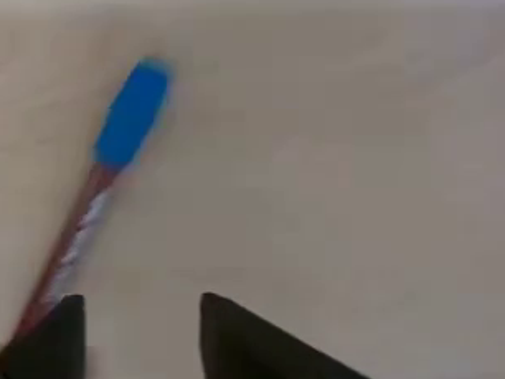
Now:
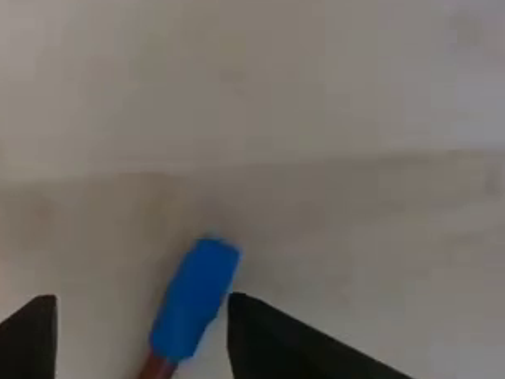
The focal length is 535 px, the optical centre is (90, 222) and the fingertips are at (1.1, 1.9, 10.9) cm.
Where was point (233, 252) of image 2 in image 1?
[164, 78]
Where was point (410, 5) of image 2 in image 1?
out of view
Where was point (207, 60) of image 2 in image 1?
out of view
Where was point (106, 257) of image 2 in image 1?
[63, 80]
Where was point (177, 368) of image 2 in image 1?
[116, 176]
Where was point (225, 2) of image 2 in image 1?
out of view
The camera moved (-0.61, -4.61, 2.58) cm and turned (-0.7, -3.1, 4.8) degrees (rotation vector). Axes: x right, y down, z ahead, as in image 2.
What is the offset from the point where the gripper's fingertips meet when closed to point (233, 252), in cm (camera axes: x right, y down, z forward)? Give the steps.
Match in image 1: (164, 78)
Lens distortion: small
Without the rotation = (164, 78) rotated by (0.7, 3.1, -4.8) degrees = (181, 63)
Shift in y = 63 − 252 = -189 px
Pixels from centre = 63 − 222 = -159 px
Depth = (focal length × move down − pixels from centre × move ahead) ÷ shift = (535 × (-4.61) − (-159) × 2.58) ÷ (-189) = (-2466.35 − (-410.22)) ÷ (-189) = -2056.13 ÷ (-189) = 10.9 cm
Right of the camera = (x − centre x) × depth ÷ focal length = (233 − 90) × 10.9 ÷ 535 = 2.9 cm
Down from the camera = (y − centre y) × depth ÷ focal length = (252 − 222) × 10.9 ÷ 535 = 0.6 cm
From the fingertips = (right, down, depth) − fingertips = (2.9, 0.6, 10.9) − (1.1, 1.9, 10.9) = (1.8, -1.3, 0.0) cm
Between the fingers? maybe
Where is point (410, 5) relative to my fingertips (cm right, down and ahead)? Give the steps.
Match in image 1: out of view, so can't triangulate
Depth by eye ≈ 9.2 cm
Right of the camera = (x − centre x) × depth ÷ focal length = (410 − 90) × 9.2 ÷ 535 = 5.5 cm
Down from the camera = (y − centre y) × depth ÷ focal length = (5 − 222) × 9.2 ÷ 535 = -3.7 cm
From the fingertips = (right, down, depth) − fingertips = (5.5, -3.7, 9.2) − (1.1, 1.9, 10.9) = (4.4, -5.6, -1.7) cm
Between the fingers? no
